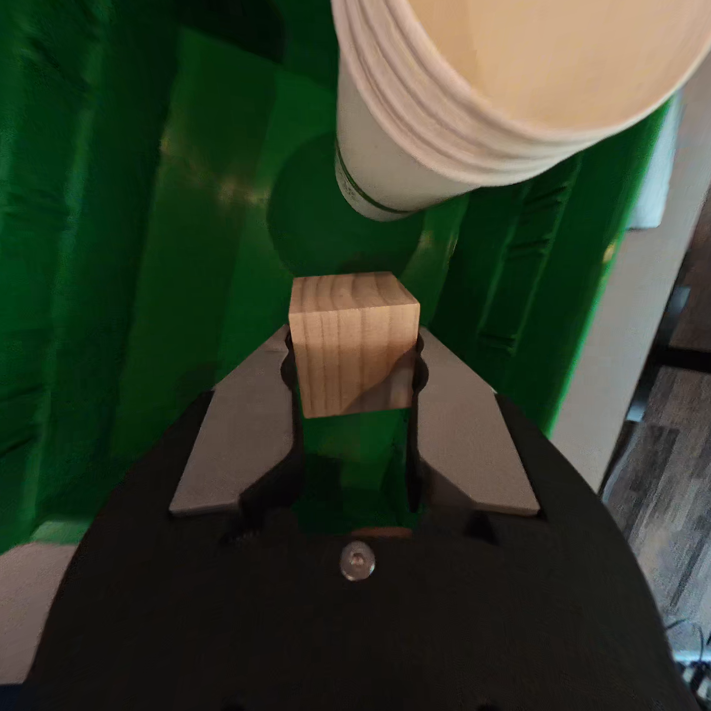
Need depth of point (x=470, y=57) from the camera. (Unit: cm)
7.1cm

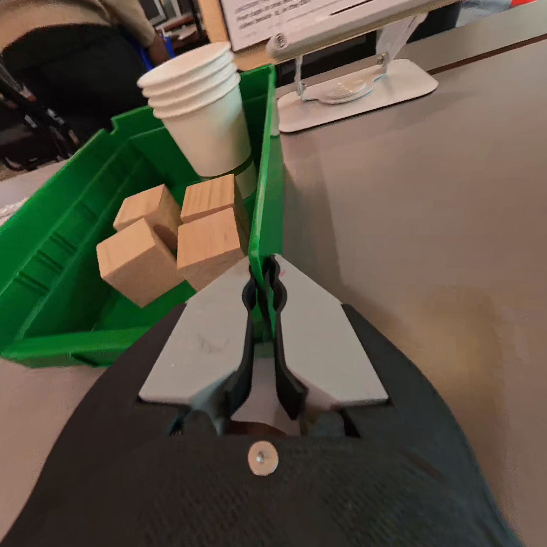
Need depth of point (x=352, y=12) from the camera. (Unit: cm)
26.9cm

